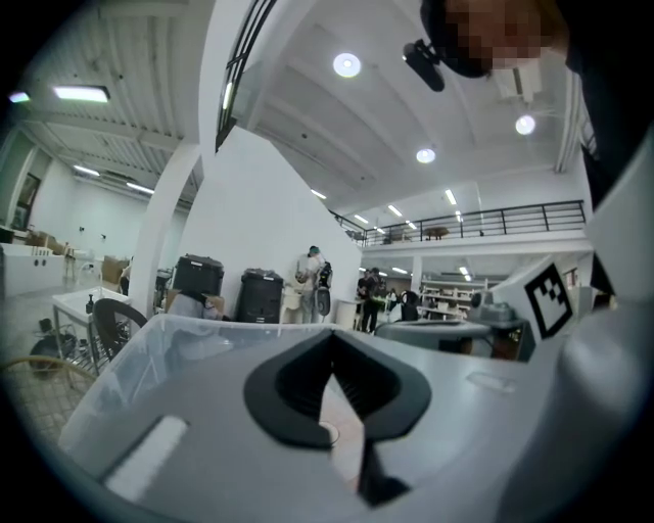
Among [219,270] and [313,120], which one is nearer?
[219,270]

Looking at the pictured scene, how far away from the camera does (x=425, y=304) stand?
4218 millimetres

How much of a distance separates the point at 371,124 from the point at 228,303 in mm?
6289

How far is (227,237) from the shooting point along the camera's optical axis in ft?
7.320

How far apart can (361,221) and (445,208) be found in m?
4.966

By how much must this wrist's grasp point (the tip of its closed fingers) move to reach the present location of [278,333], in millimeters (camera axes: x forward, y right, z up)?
(349, -174, -212)

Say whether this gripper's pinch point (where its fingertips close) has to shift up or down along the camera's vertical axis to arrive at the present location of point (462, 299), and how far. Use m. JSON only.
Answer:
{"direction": "down", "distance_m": 1.295}

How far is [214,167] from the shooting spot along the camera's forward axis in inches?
80.83

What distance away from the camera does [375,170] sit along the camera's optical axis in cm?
606.8

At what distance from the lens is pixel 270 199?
2707mm

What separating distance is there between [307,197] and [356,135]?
11.909ft

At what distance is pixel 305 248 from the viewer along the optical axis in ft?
10.437

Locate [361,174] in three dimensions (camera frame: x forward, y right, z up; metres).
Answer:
(6.480, 1.471, 3.600)

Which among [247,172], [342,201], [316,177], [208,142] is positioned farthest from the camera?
[342,201]

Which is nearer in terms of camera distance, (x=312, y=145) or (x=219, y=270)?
(x=219, y=270)

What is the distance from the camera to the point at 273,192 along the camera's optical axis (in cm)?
274.1

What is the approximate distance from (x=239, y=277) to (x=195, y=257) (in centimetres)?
90.5

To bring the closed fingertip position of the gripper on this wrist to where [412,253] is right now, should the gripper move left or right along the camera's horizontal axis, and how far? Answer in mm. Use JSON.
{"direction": "right", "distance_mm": 2746}

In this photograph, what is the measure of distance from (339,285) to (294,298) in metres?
1.481

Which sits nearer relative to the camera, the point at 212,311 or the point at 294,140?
the point at 212,311

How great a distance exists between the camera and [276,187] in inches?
109.55

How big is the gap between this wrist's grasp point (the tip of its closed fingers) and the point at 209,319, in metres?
1.508

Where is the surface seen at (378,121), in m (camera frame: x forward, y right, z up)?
(3.975, 1.623, 4.324)

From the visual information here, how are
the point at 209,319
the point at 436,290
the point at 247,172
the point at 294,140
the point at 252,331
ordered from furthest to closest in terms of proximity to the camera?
the point at 294,140, the point at 436,290, the point at 247,172, the point at 209,319, the point at 252,331

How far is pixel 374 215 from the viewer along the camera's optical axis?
8862mm

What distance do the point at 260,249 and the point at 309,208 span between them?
54.44 inches

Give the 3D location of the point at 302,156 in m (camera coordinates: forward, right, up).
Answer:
(5.962, -1.118, 4.163)
